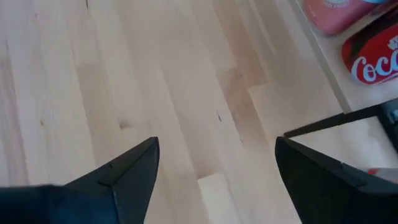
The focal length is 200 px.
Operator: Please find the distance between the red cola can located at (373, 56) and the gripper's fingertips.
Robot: 20 centimeters
